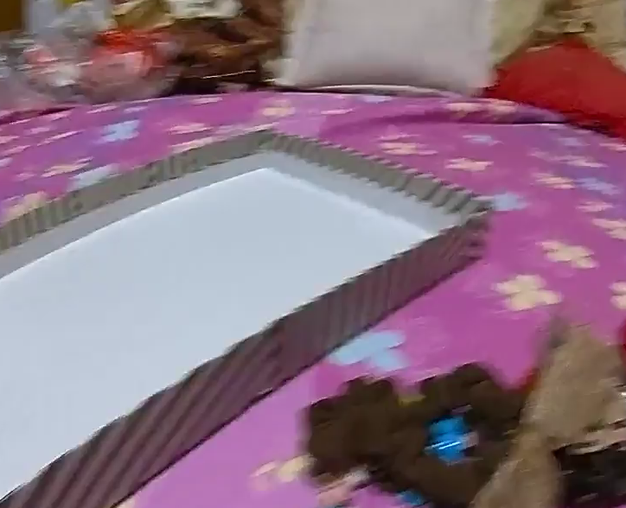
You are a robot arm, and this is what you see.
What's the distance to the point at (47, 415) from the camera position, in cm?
Approximately 22.2 cm.

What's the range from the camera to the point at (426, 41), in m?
That's 1.001 m.

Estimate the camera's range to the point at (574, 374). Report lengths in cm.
It's about 17.9 cm away.

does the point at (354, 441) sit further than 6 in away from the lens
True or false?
true

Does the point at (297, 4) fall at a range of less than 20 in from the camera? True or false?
false

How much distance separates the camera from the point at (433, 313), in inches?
11.5 in, roughly.

